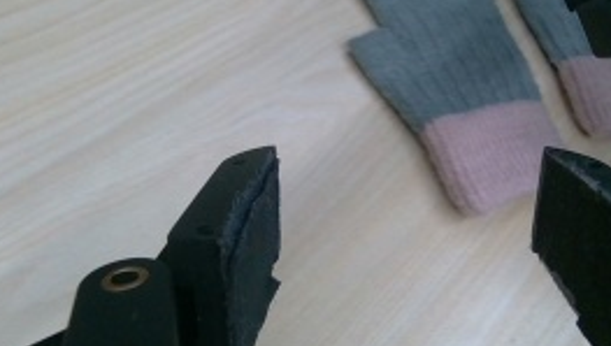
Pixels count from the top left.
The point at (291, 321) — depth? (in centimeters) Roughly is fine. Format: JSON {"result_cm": 21}
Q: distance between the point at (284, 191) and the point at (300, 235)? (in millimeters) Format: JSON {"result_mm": 22}
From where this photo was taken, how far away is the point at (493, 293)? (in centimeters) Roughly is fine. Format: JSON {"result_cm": 23}
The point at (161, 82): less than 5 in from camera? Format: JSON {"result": false}
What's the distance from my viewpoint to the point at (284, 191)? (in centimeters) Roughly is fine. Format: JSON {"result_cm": 24}
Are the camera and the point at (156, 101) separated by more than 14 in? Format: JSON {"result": false}
